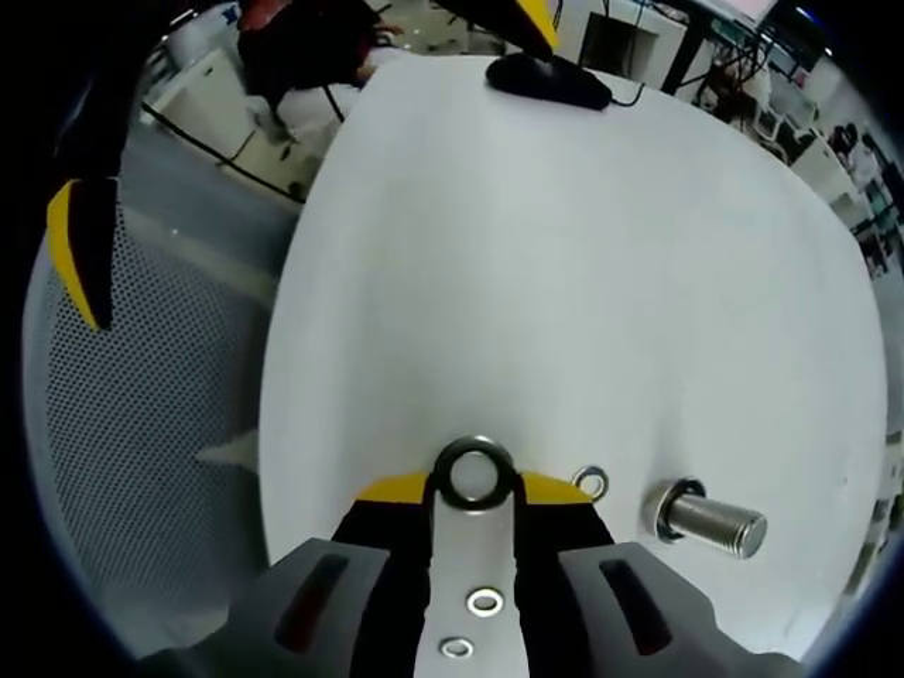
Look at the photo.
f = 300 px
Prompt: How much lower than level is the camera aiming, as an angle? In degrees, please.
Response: 75 degrees.

